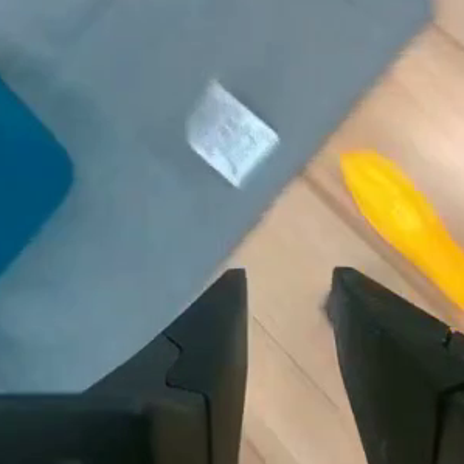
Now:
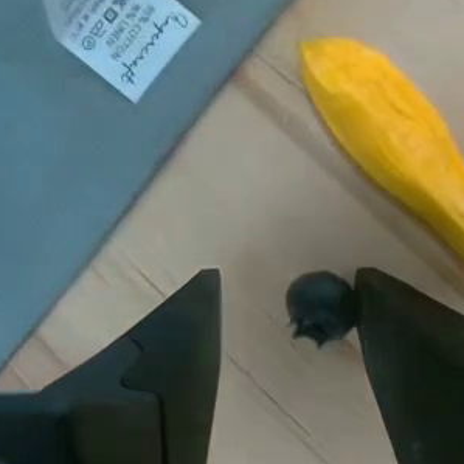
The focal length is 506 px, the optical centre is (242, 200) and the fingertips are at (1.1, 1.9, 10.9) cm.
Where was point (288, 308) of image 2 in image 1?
[329, 323]
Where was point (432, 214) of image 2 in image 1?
[426, 265]
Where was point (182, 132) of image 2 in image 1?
[267, 206]
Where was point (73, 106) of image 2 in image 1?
[198, 188]
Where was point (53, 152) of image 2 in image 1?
[183, 217]
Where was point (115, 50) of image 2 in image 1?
[226, 154]
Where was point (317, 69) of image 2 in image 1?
[351, 169]
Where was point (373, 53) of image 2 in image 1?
[385, 160]
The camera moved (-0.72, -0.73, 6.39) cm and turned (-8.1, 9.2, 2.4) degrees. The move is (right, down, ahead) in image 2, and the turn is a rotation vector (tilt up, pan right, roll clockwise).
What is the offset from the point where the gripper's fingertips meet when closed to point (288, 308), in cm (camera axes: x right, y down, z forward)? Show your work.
Same point in image 1: (329, 323)
Lens distortion: small
Without the rotation = (329, 323) rotated by (8.1, -9.2, -2.4) degrees = (249, 246)
Parallax in y = 246 - 308 = -62 px
Pixels from centre = 246 - 200 = 46 px
Depth = (focal length · move down - pixels from centre · move ahead) / parallax = (506 · (-0.73) - 46 · 6.39) / (-62) = (-369.38 - 293.94) / (-62) = -663.32 / (-62) = 10.7 cm
Right of the camera = (x - centre x) · depth / focal length = (288 - 242) · 10.7 / 506 = 1.0 cm
Down from the camera = (y - centre y) · depth / focal length = (308 - 200) · 10.7 / 506 = 2.3 cm
From the fingertips = (right, down, depth) - fingertips = (1.0, 2.3, 10.7) - (1.1, 1.9, 10.9) = (-0.1, 0.4, -0.2) cm
Between the fingers? yes
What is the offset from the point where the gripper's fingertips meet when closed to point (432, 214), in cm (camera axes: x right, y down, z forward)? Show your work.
Same point in image 1: (426, 265)
Lens distortion: small
Without the rotation = (426, 265) rotated by (8.1, -9.2, -2.4) degrees = (338, 186)
Parallax in x = 338 - 432 = -94 px
Pixels from centre = 338 - 242 = 96 px
Depth = (focal length · move right - pixels from centre · move ahead) / parallax = (506 · (-0.72) - 96 · 6.39) / (-94) = (-364.32 - 613.44) / (-94) = -977.76 / (-94) = 10.4 cm
Right of the camera = (x - centre x) · depth / focal length = (432 - 242) · 10.4 / 506 = 3.9 cm
Down from the camera = (y - centre y) · depth / focal length = (214 - 200) · 10.4 / 506 = 0.3 cm
From the fingertips = (right, down, depth) - fingertips = (3.9, 0.3, 10.4) - (1.1, 1.9, 10.9) = (2.8, -1.6, -0.5) cm
Between the fingers? maybe
